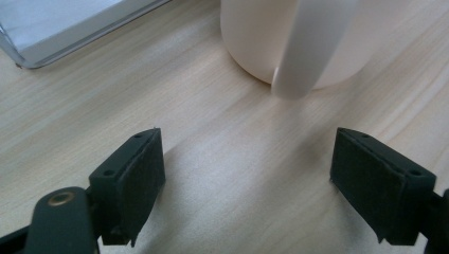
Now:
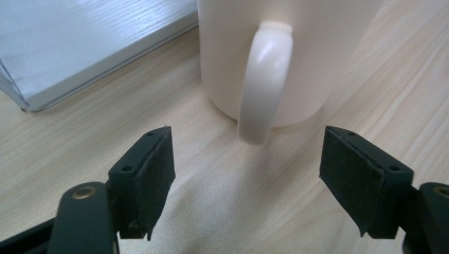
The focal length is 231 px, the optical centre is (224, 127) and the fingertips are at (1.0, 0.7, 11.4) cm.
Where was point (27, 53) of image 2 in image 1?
[20, 1]
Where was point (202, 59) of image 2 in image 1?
[222, 14]
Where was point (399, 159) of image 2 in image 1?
out of view
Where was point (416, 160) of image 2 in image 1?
out of view
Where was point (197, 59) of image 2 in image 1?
[216, 14]
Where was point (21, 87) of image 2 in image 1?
[14, 38]
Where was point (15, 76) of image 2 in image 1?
[7, 26]
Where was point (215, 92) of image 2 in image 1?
[239, 49]
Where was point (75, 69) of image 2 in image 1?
[76, 19]
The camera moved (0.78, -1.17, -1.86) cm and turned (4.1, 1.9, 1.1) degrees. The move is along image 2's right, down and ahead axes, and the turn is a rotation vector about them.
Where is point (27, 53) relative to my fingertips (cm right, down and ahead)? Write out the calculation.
Same point in image 1: (20, 1)
Lens distortion: small
Without the rotation = (20, 1) rotated by (-4.1, -1.9, -1.1) degrees = (11, 22)
Shift in y = 22 - 53 = -31 px
Pixels from centre = 22 - 127 = -105 px
Depth = (focal length * move down - pixels from centre * move ahead) / shift = (231 * (-1.17) - (-105) * (-1.86)) / (-31) = (-270.27 - 195.3) / (-31) = -465.57 / (-31) = 15.0 cm
Right of the camera: about -13.0 cm
Down from the camera: about -4.9 cm
Offset = (right, down, depth) - fingertips = (-13.0, -4.9, 15.0) - (1.0, 0.7, 11.4) = (-14.0, -5.6, 3.6) cm
If I closed now, would that point be between the fingertips? no
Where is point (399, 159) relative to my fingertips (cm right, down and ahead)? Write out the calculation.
Same point in image 1: out of view, so can't triangulate
Depth by eye: about 13.5 cm
Right of the camera: about 10.4 cm
Down from the camera: about 1.9 cm
Offset = (right, down, depth) - fingertips = (10.4, 1.9, 13.5) - (1.0, 0.7, 11.4) = (9.4, 1.2, 2.1) cm
If I closed now, would that point be between the fingertips? no
